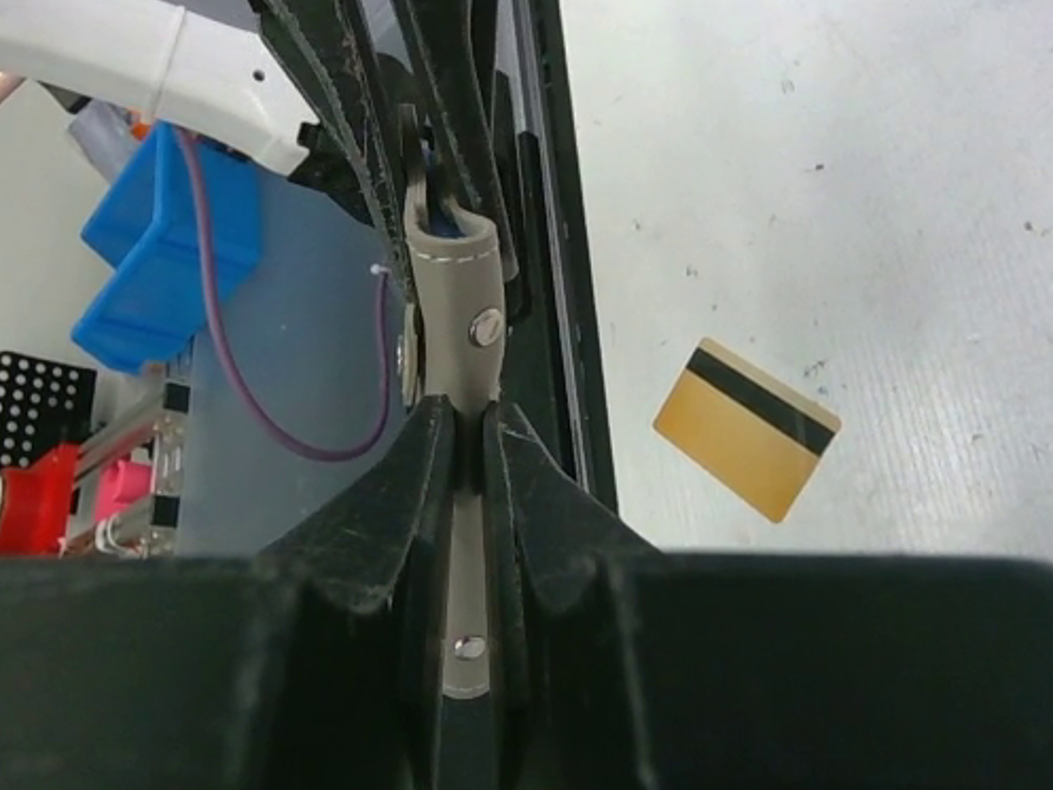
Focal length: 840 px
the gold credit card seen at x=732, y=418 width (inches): 2.1
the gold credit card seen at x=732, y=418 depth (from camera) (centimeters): 39.3
